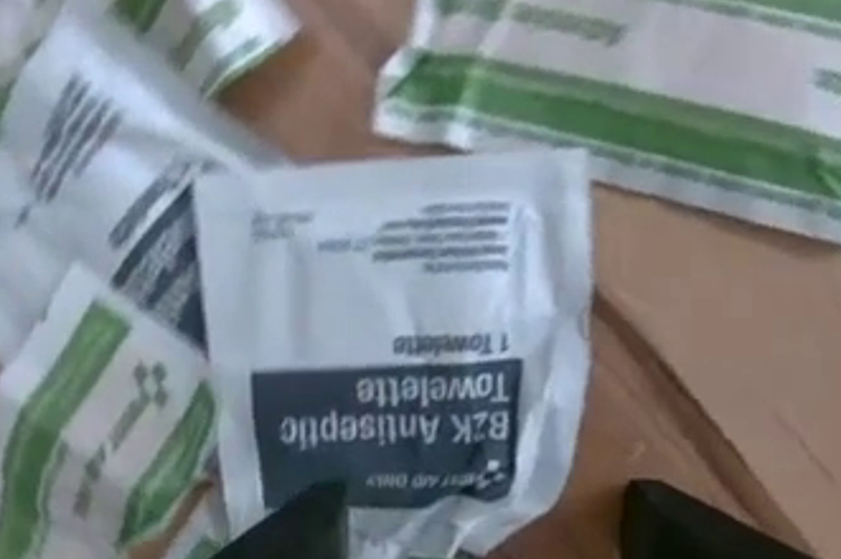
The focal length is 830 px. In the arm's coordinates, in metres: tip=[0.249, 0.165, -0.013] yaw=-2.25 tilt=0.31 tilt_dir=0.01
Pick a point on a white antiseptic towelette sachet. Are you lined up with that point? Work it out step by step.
White antiseptic towelette sachet: at (395, 346)
Spot straight below the gripper: (501, 506)
Error right in the picture: about -0.013 m
Error up in the picture: about 0.022 m
Picture right, in the arm's axes = (cos(yaw), sin(yaw)) = (cos(-2.25), sin(-2.25)) = (-0.628, -0.778)
Picture up, in the arm's axes = (-sin(yaw), cos(yaw)) = (0.778, -0.628)
Move = error right * picture right + error up * picture up = -0.013 * (-0.628, -0.778) + 0.022 * (0.778, -0.628) = (0.025, -0.004) m
New position = tip + move = (0.249, 0.165) + (0.025, -0.004) = (0.274, 0.161) m
Length of the move = sqrt(0.025^2 + (-0.004)^2) = 0.025 m
Lined up (within 0.02 m)? 0.025 >= 0.02, so no
